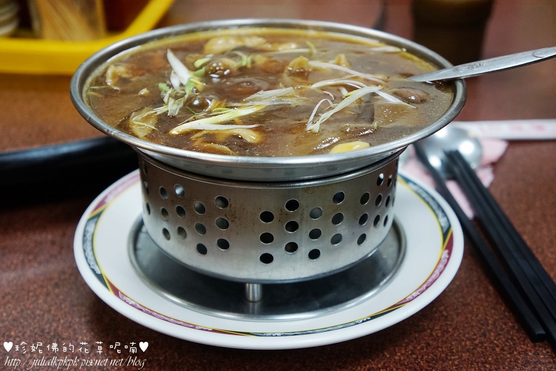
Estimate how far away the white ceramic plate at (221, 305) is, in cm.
53.4
